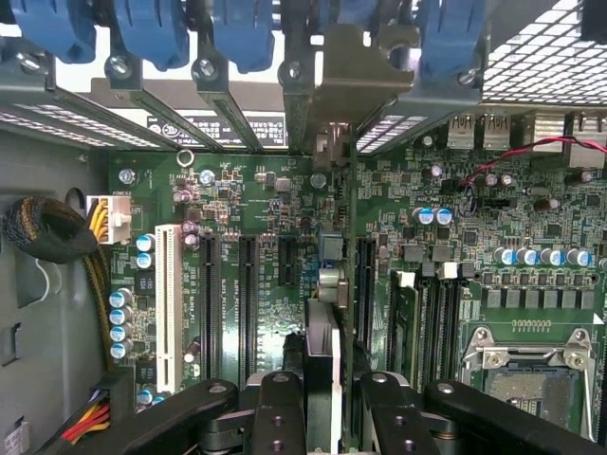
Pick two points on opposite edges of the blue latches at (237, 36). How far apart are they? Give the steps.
Real size ~ 1.2 cm
Endpoints: (213, 37), (272, 35)
Size in pixels = sqrt((272 - 213)**2 + (37 - 35)**2) = 59 px
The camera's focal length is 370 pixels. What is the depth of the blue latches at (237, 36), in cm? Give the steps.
Distance from the camera = focal length * real size / size in pixels = 370 * 1.2 / 59 = 7.5 cm
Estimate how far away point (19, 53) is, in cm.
8.4
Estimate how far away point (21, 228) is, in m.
0.133
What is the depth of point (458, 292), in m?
0.200
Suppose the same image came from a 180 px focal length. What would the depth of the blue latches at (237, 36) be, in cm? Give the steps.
Distance from the camera = focal length * real size / size in pixels = 180 * 1.2 / 59 = 3.7 cm
